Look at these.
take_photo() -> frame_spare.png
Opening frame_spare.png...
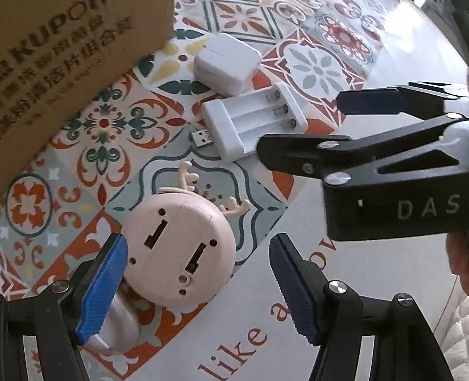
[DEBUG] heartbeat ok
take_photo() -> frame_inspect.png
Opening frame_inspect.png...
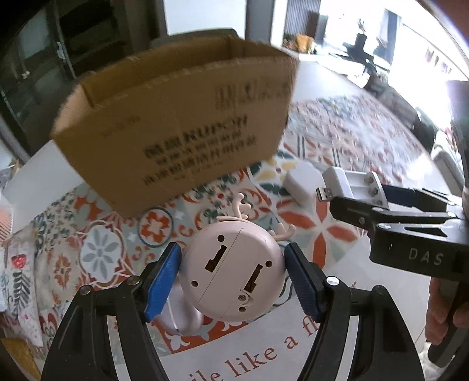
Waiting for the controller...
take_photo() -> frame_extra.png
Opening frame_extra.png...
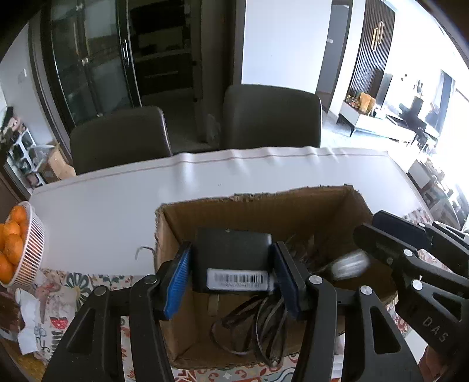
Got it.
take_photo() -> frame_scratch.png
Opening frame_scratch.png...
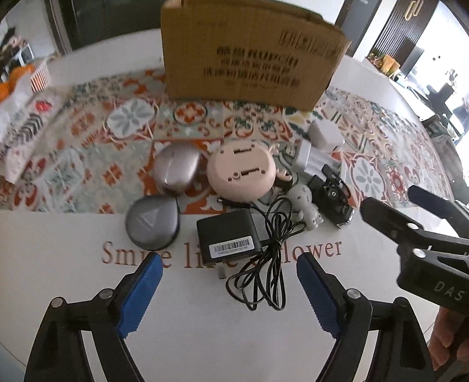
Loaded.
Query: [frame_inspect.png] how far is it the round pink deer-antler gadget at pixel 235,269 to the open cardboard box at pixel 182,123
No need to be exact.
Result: 12 centimeters
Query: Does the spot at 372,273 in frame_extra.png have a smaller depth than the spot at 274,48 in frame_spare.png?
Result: yep
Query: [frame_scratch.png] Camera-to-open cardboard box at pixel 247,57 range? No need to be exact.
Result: 20 centimeters
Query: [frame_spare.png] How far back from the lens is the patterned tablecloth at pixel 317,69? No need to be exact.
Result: 23 centimeters
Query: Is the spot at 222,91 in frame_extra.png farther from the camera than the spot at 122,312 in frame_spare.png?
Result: yep
